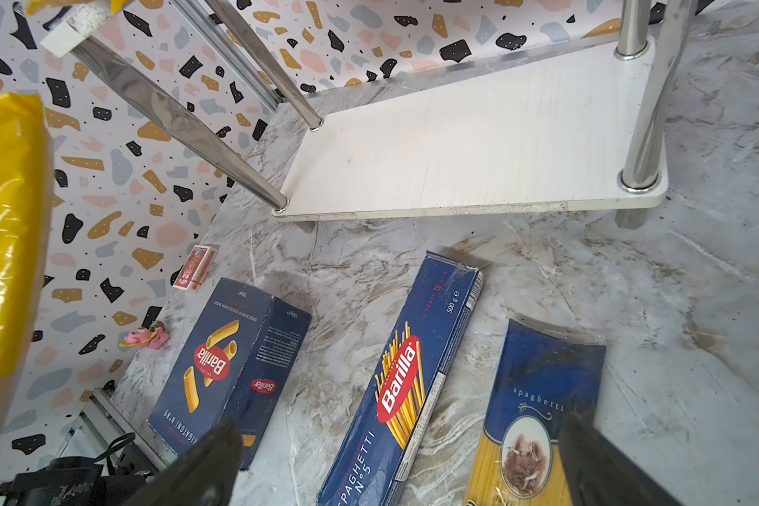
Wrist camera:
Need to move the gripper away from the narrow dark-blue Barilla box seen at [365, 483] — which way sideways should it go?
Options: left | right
right
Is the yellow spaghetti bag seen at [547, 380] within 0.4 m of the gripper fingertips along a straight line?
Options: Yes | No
Yes
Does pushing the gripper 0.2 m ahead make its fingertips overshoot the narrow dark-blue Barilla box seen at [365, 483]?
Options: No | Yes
Yes
